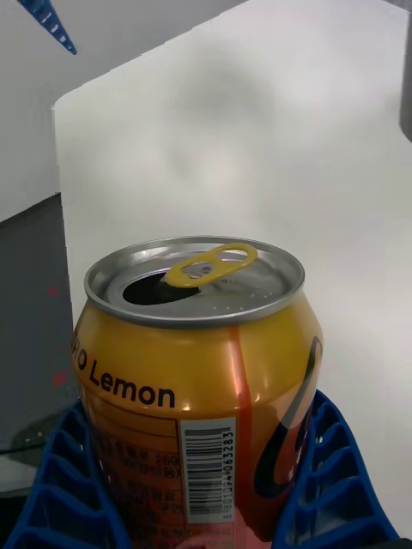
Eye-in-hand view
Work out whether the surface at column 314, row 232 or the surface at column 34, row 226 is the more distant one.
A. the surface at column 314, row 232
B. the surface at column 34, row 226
B. the surface at column 34, row 226
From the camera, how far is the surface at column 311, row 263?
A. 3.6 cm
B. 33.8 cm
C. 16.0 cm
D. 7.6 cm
B. 33.8 cm
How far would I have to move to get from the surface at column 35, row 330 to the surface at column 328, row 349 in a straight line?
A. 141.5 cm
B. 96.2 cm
A. 141.5 cm
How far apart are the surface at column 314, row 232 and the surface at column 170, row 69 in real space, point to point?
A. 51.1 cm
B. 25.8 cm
A. 51.1 cm
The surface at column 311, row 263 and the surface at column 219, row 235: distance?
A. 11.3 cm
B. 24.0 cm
A. 11.3 cm
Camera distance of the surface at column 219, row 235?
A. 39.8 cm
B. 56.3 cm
A. 39.8 cm
